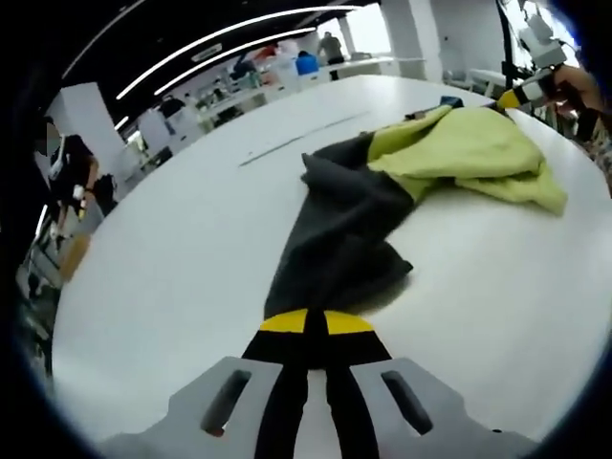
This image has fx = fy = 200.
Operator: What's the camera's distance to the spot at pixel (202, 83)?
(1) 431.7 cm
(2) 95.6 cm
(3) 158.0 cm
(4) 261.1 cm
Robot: (1)
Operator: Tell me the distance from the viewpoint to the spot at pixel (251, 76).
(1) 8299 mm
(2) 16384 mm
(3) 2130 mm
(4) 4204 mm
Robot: (4)
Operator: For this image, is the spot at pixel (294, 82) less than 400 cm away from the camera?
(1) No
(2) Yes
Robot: (2)
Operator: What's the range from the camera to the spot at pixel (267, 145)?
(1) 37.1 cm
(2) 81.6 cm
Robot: (1)
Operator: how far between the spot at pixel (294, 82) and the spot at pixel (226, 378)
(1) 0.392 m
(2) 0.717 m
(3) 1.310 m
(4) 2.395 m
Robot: (4)
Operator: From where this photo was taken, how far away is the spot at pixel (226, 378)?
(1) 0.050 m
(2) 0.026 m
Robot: (1)
